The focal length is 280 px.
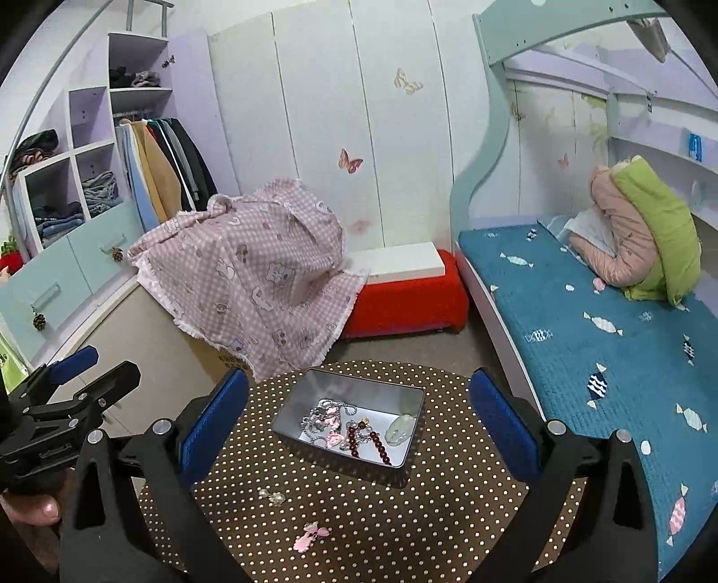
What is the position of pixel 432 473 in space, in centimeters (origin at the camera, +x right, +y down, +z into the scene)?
(7.9, 19.5, 24.4)

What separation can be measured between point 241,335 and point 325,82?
121.0cm

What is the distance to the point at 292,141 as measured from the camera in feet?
4.061

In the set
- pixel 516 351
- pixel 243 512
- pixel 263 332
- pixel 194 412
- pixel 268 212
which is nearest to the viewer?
pixel 194 412

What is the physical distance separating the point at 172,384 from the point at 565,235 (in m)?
1.965

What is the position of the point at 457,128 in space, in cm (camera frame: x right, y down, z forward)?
(49.1, -81.7, 114.9)

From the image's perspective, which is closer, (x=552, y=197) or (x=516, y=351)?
(x=516, y=351)

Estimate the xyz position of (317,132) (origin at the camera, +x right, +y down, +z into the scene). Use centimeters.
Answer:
(-20.4, -79.9, 121.2)

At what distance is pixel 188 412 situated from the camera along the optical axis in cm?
7.2

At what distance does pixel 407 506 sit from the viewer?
217 mm

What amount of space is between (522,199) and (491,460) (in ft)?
4.877

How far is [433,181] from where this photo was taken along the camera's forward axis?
4.311 feet

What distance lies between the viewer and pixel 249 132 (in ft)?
3.932

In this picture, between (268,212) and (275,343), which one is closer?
(275,343)

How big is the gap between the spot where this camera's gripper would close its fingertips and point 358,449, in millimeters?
213

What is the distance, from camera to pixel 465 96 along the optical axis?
3.435ft

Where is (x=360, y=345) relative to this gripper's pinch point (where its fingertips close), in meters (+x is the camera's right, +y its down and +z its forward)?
(0.006, 0.245, 1.323)

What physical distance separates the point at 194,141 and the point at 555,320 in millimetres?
1813

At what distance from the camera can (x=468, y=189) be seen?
129.6cm

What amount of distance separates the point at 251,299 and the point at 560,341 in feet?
3.177

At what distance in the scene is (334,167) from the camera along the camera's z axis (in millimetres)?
1309

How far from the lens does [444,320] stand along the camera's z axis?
4.425ft

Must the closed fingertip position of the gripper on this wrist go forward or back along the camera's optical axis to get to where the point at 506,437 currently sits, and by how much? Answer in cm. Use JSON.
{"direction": "back", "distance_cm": 5.5}

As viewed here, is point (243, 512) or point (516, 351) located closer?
point (243, 512)

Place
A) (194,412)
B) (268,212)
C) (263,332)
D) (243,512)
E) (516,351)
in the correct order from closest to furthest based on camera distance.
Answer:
1. (194,412)
2. (243,512)
3. (516,351)
4. (263,332)
5. (268,212)

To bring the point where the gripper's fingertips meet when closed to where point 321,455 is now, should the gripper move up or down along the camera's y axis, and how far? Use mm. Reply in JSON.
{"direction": "down", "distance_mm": 129}

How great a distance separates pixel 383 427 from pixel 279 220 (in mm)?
889
